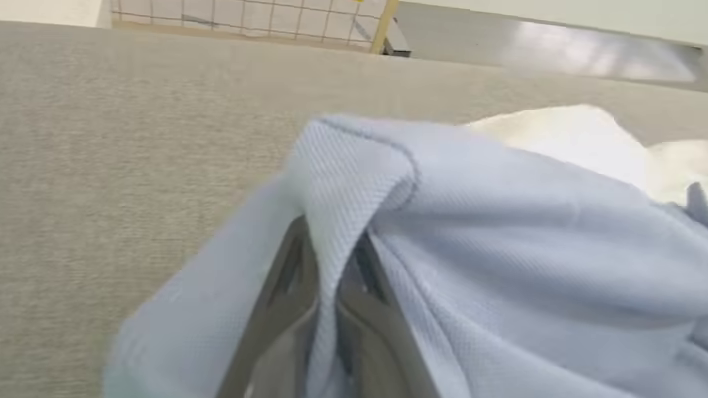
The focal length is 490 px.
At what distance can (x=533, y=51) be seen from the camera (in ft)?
4.139

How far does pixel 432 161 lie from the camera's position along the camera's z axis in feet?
0.367

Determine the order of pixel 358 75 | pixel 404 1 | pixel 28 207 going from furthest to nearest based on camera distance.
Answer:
pixel 404 1 > pixel 358 75 > pixel 28 207

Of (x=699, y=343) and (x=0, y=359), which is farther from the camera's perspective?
(x=699, y=343)

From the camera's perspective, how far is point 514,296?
126 mm

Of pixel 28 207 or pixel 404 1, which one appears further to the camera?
pixel 404 1

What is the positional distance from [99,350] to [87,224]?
5.7 cm

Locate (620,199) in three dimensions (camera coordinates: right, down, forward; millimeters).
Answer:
(75, 0, 144)

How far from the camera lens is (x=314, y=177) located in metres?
0.106

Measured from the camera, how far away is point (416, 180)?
0.107 m

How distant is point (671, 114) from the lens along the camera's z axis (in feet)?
1.430

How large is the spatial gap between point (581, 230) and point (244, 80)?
21.9 centimetres

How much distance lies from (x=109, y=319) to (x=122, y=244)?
0.111 feet

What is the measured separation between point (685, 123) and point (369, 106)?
0.949 feet

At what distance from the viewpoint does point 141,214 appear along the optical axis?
0.206 m

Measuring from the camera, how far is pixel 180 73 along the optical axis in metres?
0.285

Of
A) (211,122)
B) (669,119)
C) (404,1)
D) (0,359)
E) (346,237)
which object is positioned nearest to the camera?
(346,237)

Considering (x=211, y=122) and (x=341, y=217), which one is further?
(x=211, y=122)

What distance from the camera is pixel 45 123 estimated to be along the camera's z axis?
0.740ft

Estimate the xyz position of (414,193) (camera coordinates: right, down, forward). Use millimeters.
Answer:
(13, -1, 107)

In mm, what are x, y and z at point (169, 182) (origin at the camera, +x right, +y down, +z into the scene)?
(-87, -8, 222)

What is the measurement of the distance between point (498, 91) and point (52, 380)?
337mm
